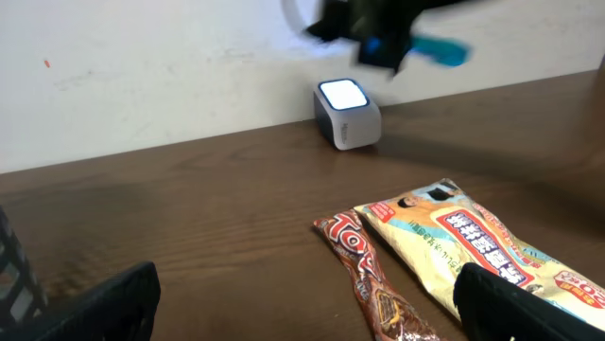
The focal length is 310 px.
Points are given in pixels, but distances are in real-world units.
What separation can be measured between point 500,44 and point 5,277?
2.920 feet

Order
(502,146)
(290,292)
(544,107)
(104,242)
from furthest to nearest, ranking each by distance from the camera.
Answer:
1. (544,107)
2. (502,146)
3. (104,242)
4. (290,292)

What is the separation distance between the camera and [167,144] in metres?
0.581

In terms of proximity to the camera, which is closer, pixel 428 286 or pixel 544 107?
pixel 428 286

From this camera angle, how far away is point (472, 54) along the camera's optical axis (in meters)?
0.687

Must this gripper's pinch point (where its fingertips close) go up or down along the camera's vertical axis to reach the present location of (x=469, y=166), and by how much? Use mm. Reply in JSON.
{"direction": "up", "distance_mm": 41}

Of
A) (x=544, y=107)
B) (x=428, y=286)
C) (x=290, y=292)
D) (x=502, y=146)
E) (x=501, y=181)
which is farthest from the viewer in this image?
(x=544, y=107)

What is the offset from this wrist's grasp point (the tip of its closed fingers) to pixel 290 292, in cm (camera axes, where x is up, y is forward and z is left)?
(-8.0, 19.4, 1.3)

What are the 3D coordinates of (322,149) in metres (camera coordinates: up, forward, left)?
(0.038, 0.531, -0.031)

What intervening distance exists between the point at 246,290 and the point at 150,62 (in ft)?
1.373

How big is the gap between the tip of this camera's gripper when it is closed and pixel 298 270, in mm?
225

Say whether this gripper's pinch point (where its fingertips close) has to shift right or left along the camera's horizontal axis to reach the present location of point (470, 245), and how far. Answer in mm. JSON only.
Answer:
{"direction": "right", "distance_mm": 146}

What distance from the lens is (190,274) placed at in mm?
314

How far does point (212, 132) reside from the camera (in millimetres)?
595

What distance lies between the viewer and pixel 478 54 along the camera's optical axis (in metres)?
0.693

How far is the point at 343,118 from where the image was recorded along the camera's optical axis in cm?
49.0

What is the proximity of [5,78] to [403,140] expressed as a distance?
0.637 meters

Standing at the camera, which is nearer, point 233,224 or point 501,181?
point 233,224

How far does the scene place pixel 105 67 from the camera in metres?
0.494

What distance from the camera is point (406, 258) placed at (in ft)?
0.936

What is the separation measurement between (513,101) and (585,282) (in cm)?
54.1

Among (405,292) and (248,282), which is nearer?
(405,292)

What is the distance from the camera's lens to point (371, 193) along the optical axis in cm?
41.2

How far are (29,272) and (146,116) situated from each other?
379 mm

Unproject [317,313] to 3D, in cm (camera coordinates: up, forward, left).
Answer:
(-12.4, 26.9, -1.1)

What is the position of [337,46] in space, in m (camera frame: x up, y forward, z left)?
(0.240, 0.592, -0.063)

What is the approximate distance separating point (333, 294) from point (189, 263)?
0.156 metres
